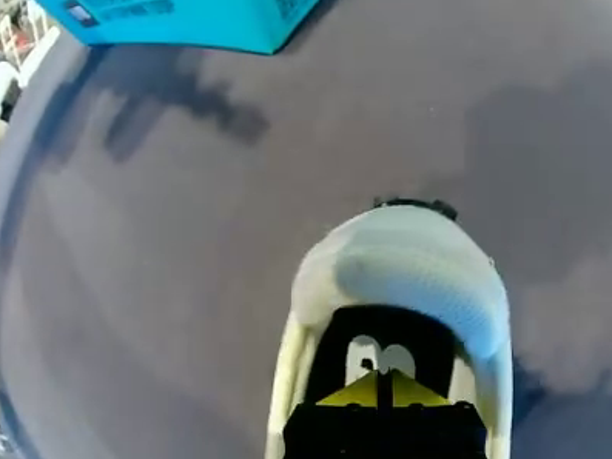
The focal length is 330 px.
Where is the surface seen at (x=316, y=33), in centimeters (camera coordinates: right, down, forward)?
(-0.1, -14.6, 21.1)

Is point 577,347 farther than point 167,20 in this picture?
No

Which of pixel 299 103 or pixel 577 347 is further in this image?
pixel 299 103

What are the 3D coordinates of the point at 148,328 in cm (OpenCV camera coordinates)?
(-11.5, 6.6, 20.4)

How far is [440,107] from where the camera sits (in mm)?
175

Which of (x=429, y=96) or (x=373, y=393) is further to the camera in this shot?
(x=429, y=96)

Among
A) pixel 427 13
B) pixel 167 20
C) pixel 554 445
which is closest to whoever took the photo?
pixel 554 445

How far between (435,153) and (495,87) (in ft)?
0.219

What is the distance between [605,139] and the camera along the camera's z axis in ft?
0.461

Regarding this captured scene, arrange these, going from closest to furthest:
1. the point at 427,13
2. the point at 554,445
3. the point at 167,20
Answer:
the point at 554,445 < the point at 427,13 < the point at 167,20

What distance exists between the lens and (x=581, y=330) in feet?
0.419

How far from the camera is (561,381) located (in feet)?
0.412

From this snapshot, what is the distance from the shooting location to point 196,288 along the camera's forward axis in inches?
7.76

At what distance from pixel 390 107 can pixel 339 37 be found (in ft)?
0.241

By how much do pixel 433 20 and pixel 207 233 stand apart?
0.706ft

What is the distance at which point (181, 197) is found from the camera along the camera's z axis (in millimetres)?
213

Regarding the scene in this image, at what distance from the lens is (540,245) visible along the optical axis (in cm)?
14.5

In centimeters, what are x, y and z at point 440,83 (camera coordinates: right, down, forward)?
(7.9, -9.4, 17.8)

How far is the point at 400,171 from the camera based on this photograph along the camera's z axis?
174 mm

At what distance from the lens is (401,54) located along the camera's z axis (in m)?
0.189

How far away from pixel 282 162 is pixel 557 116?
0.179m

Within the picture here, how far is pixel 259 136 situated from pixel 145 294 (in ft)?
0.438

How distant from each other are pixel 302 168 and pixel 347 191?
31 millimetres
